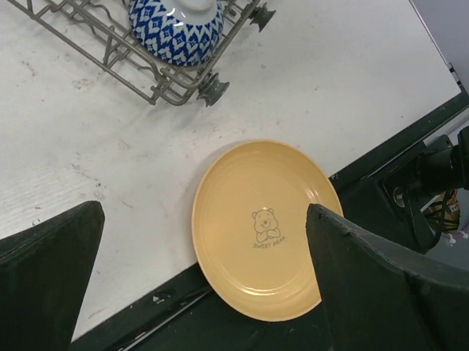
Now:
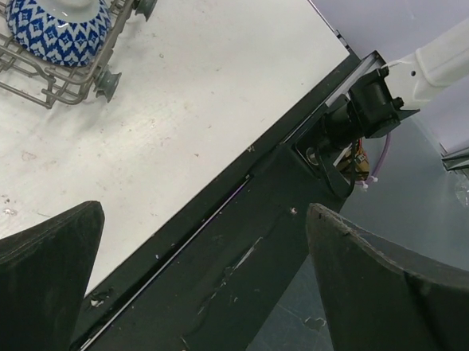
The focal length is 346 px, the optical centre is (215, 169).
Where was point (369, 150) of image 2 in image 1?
[463, 202]
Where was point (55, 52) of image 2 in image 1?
[167, 49]
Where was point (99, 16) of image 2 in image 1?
[215, 20]
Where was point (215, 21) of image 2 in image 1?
[322, 38]
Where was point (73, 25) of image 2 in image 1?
[189, 27]
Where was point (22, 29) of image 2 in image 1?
[142, 24]
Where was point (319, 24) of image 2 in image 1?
[432, 54]
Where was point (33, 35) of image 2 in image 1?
[150, 31]
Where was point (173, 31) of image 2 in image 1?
[279, 43]
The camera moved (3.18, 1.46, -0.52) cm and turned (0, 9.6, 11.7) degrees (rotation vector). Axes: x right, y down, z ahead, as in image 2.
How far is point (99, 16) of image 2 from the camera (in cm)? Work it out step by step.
Same point in image 1: (215, 20)
Lens distortion: small
Corrected for the turn = (215, 20) rotated by (0, -9.6, -11.7) degrees = (126, 26)
Disparity in x = 126 - 99 = 27 px
Pixels from centre = 126 - 215 = -89 px
Depth = (focal length × move right - pixels from centre × move ahead) / disparity = (346 × 3.18 - (-89) × (-0.52)) / 27 = (1100.28 - 46.28) / 27 = 1054 / 27 = 39.0 cm
